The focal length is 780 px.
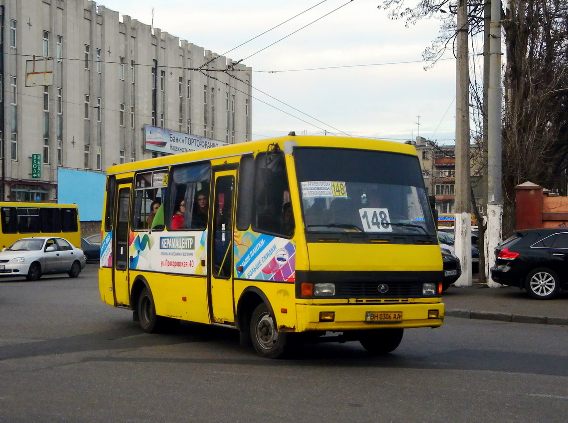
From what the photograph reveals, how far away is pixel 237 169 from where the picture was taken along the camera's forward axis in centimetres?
978

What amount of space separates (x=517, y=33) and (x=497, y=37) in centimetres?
573

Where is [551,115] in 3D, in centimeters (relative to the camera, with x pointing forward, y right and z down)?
(2611, 895, -320)

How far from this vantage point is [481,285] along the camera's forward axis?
66.0 ft

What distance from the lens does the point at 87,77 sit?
167ft

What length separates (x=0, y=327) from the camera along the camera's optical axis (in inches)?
494

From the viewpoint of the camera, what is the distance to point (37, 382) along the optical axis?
7.81 m

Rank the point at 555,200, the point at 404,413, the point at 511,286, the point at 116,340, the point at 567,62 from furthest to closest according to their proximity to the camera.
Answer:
the point at 567,62 → the point at 555,200 → the point at 511,286 → the point at 116,340 → the point at 404,413

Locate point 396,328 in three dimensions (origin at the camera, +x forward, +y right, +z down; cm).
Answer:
(884, 128, 132)

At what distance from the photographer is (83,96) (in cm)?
5041

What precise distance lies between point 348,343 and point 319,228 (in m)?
3.07

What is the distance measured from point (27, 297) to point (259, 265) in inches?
442

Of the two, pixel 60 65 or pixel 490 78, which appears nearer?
pixel 490 78

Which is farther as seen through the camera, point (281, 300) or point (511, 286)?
point (511, 286)

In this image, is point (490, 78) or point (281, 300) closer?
point (281, 300)

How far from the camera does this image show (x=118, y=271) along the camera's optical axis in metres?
12.9

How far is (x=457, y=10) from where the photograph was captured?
19.9m

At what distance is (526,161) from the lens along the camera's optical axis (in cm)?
2448

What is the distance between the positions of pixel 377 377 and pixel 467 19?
1375 cm

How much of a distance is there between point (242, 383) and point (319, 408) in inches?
51.8

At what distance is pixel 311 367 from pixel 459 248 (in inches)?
463

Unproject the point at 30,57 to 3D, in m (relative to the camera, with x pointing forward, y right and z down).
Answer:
(44.84, -14.57, -8.86)

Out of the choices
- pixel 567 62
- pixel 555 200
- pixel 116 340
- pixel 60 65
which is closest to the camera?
pixel 116 340
